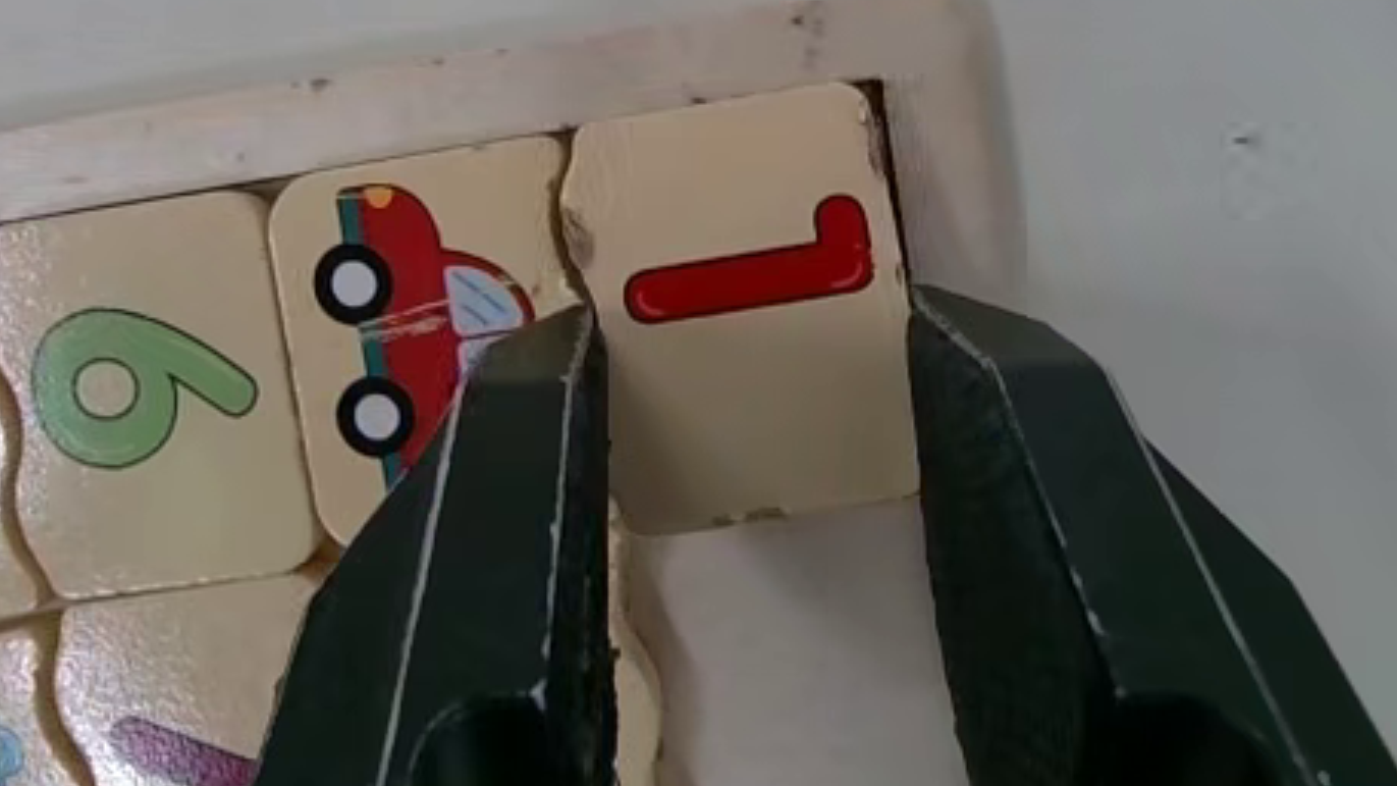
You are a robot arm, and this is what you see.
<question>Were the puzzle board seen at (915, 47) exchanged with an item placed at the very middle of the picture, in which direction, right or left, would the item be carried?</question>
<answer>Right.</answer>
<question>If one arm comes in from the left edge of the photo and another from the right, which arm is farther from the yellow picture tile seen at (132, 316), right or left?</question>
<answer>Right.</answer>
